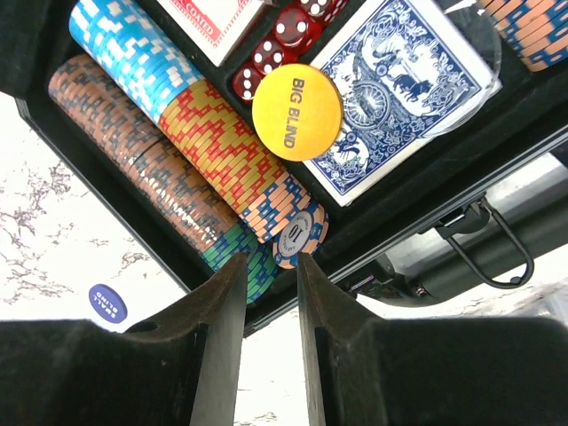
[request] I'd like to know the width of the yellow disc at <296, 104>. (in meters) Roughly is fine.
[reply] 0.05
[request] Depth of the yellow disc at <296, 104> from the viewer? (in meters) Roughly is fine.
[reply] 0.17
